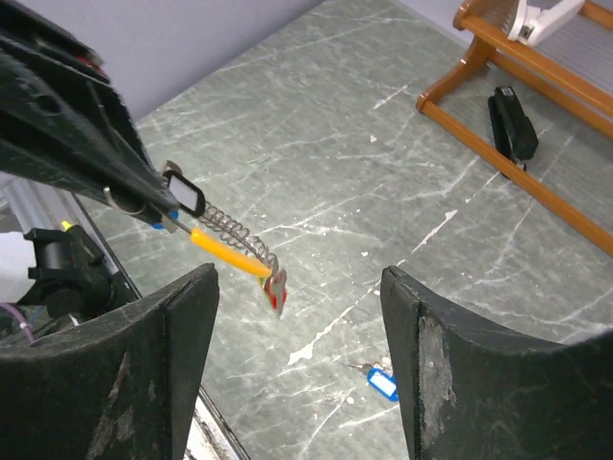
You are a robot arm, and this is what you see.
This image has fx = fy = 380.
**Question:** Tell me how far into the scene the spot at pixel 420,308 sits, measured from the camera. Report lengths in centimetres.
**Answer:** 9.7 centimetres.

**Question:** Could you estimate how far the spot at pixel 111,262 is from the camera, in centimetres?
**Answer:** 56.4 centimetres.

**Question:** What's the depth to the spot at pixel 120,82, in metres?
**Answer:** 0.654 metres.

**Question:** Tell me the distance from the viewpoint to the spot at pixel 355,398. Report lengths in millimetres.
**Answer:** 465 millimetres.

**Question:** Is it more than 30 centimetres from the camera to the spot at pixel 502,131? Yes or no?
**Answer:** Yes.

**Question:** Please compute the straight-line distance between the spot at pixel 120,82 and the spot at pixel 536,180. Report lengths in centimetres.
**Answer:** 69.7 centimetres.

